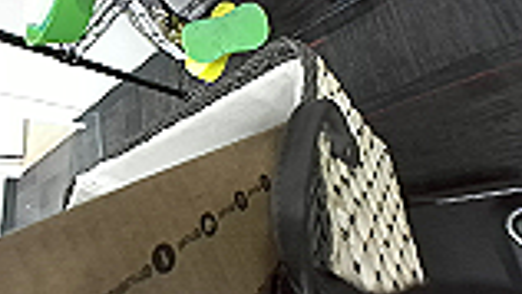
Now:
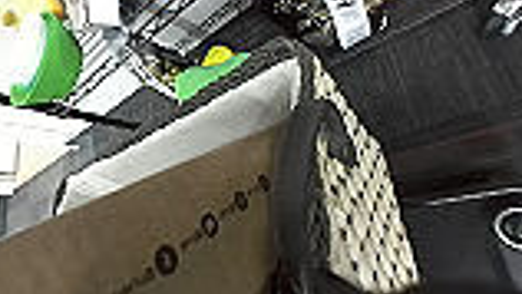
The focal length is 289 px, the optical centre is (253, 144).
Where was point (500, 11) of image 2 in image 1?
out of view
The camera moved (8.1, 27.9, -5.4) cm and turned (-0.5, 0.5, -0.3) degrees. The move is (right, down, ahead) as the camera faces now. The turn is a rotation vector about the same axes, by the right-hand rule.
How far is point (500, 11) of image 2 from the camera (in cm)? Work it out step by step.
In image 1: out of view, so can't triangulate
Depth by eye ≈ 57.6 cm
